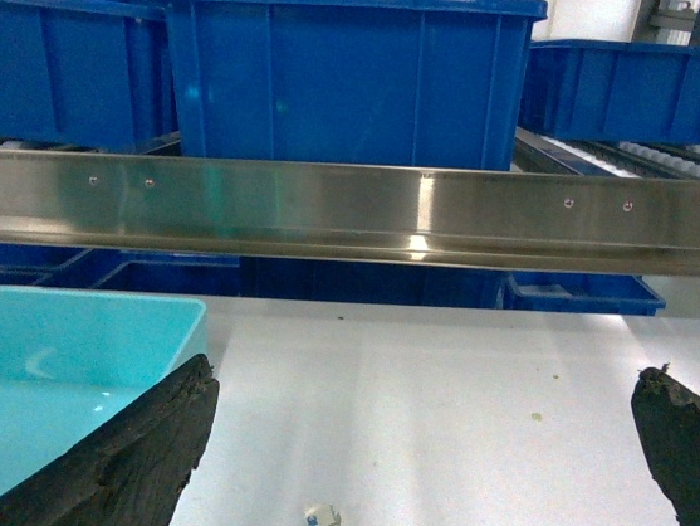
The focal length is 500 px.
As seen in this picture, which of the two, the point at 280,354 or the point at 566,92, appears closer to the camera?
the point at 280,354

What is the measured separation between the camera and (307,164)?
0.481 metres

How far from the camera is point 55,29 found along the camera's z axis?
60.5cm

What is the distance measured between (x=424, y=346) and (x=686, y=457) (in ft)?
1.512

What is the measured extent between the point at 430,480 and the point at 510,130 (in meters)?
0.328

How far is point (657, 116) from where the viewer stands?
0.869 m

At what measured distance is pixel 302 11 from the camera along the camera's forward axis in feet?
1.466

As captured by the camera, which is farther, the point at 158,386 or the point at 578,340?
the point at 578,340

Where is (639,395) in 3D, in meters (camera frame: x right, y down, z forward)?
(0.057, 0.026, 0.097)

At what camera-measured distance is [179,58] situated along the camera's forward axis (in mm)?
473

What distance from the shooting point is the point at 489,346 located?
0.542 metres

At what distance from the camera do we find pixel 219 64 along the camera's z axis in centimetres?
47.4

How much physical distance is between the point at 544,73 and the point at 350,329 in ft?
2.084

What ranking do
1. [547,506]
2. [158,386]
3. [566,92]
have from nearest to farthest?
[158,386]
[547,506]
[566,92]

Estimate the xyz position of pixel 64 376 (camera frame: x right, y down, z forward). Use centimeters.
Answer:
(-25.3, 10.1, 46.6)

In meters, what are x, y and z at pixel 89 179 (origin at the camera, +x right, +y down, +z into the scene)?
(-0.251, -0.081, 0.504)

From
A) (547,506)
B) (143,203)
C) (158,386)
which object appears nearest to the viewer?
(158,386)

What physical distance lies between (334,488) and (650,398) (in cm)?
33.6

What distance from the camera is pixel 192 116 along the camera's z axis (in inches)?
19.46

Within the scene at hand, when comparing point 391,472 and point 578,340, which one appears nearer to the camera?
point 391,472

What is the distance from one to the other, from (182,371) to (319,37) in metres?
0.425

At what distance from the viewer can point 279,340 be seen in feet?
1.790

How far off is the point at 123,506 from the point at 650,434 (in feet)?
0.298
